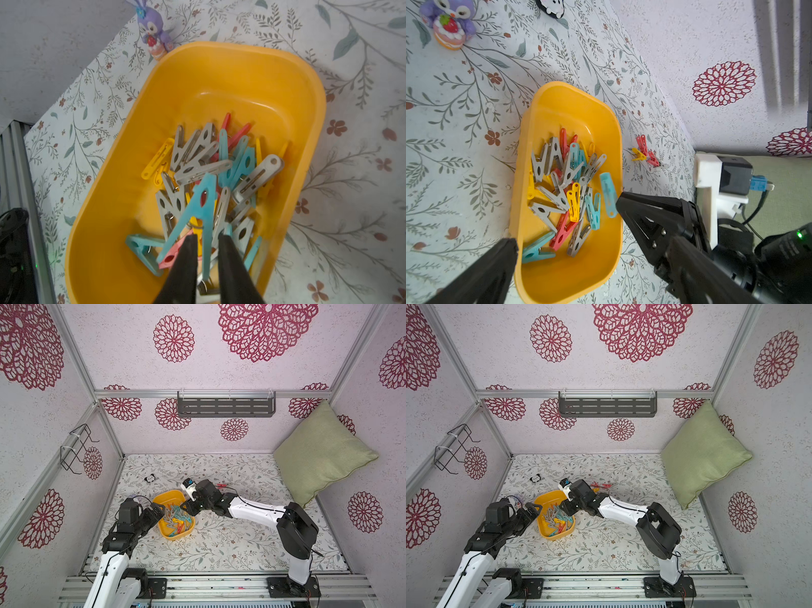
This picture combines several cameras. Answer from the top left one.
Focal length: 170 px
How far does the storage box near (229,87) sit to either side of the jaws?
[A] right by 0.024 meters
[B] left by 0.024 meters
[A]

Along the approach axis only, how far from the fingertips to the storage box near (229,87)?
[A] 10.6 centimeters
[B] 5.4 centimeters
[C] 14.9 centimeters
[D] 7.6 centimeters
[C]

